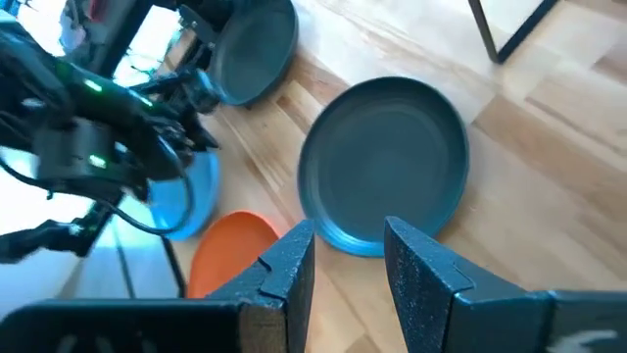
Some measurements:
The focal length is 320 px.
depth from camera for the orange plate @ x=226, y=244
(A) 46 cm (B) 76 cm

(A) 46 cm

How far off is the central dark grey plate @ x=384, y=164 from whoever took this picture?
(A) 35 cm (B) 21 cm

(A) 35 cm

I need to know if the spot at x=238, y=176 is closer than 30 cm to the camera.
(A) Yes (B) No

(B) No

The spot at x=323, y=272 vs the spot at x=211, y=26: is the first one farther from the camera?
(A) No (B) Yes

(A) No

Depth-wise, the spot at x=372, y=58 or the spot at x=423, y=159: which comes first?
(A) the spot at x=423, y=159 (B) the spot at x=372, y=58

(A) the spot at x=423, y=159

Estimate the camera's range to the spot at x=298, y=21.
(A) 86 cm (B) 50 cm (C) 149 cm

(B) 50 cm

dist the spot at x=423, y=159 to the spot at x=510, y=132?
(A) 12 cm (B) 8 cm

(B) 8 cm

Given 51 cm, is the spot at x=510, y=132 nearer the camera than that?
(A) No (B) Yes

(B) Yes

